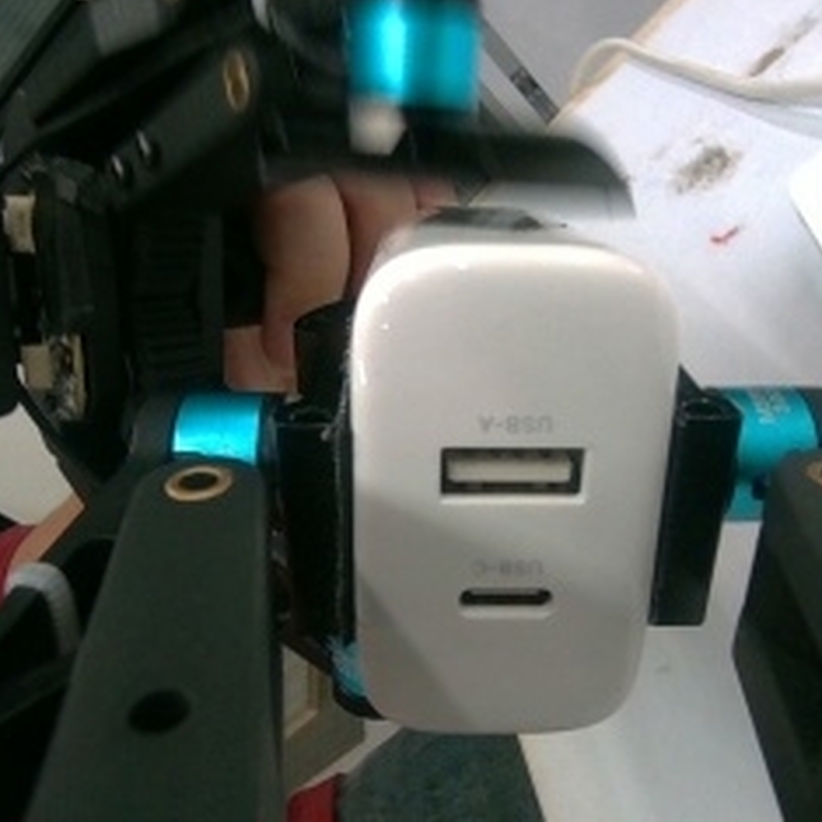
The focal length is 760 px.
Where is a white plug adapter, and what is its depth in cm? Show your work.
Pixel: (515, 327)
Edge pixels: (355, 470), (662, 470)
Span in the image = 662 - 355 = 307 px
True span ≈ 3.3 cm
Distance = focal length × true span / span in the image = 760 × 3.3 / 307 = 8.2 cm
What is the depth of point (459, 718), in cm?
9.1
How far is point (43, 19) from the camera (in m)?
1.102
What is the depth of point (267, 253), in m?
0.162
